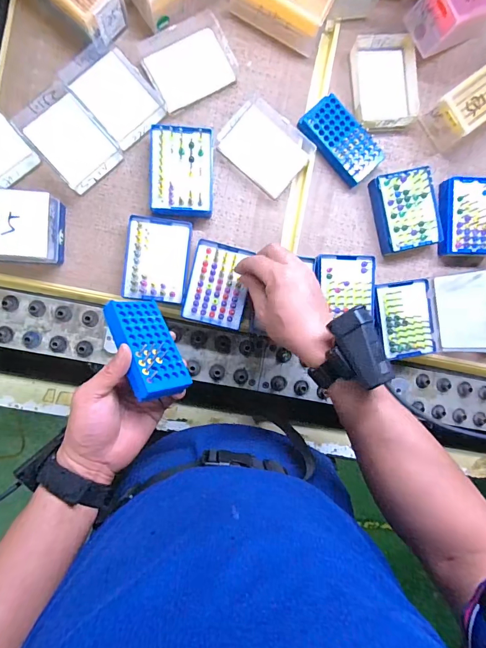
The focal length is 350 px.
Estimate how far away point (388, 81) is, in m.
0.468
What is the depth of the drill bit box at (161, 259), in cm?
45.7
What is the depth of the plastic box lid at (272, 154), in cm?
47.3
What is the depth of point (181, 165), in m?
0.434
